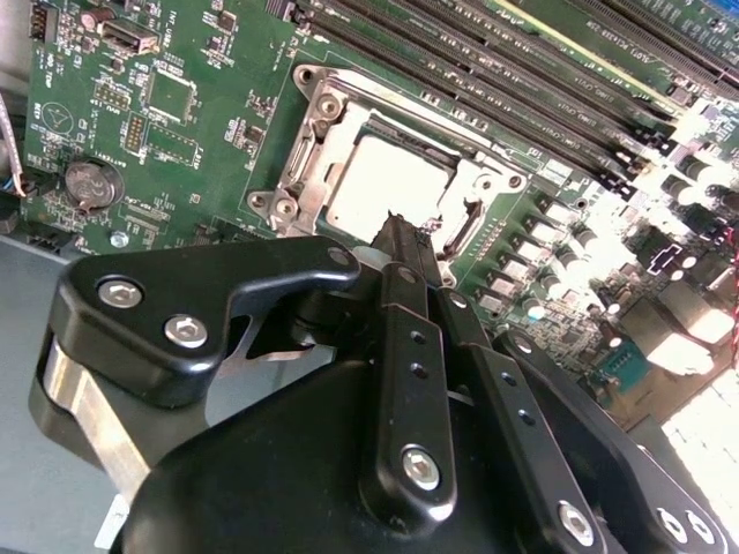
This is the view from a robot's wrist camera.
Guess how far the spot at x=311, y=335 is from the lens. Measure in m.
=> Around 0.108 m.
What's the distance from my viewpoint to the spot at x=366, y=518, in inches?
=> Around 2.4 in.
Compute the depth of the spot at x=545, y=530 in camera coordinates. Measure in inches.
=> Around 2.5 in.
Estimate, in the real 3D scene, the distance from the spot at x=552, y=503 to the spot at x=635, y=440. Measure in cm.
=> Around 19.4 cm.
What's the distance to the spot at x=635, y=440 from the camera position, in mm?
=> Around 223 mm.
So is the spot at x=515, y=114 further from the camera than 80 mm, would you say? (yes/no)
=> Yes.
